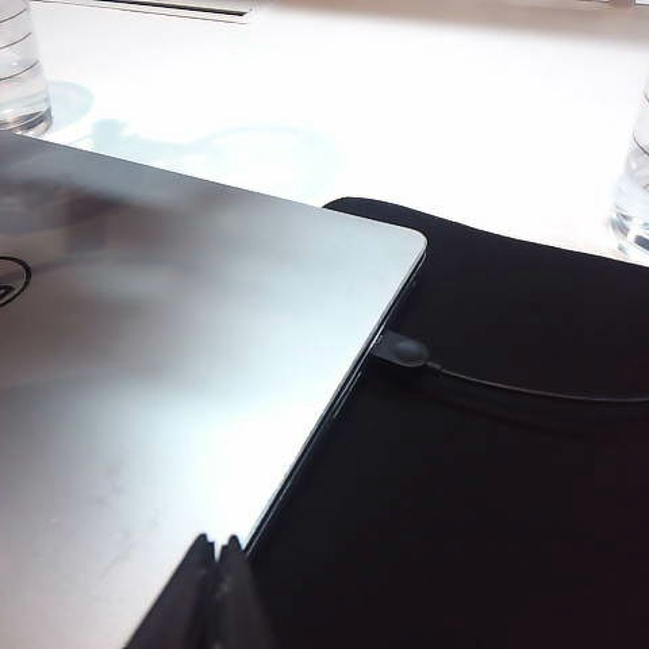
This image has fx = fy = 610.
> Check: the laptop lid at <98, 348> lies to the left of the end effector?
Yep.
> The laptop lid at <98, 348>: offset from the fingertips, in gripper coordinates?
Left by 2.4in; down by 1.8in; forward by 5.0in.
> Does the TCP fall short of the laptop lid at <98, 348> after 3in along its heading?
Yep.
